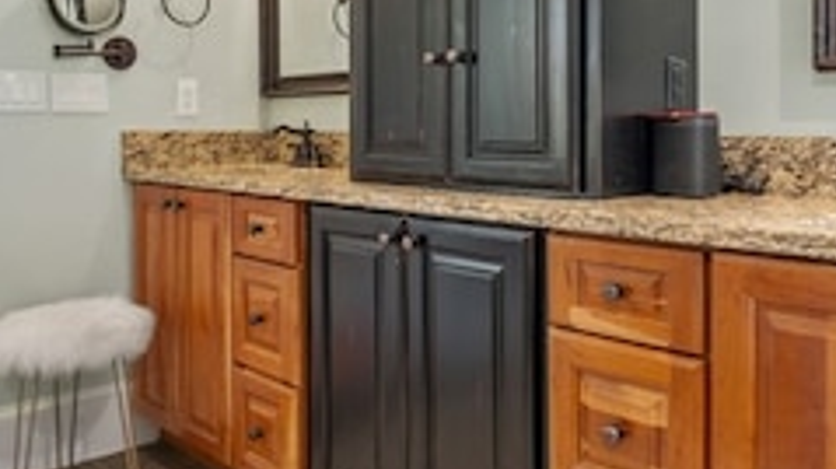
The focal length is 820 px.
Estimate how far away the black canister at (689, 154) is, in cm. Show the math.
Edges: (684, 110), (684, 198)
Real span ≈ 18.0 cm
Span in the image = 198 − 110 = 88 px
Depth = focal length × real span ÷ span in the image = 820 × 18.0 ÷ 88 = 167.7 cm
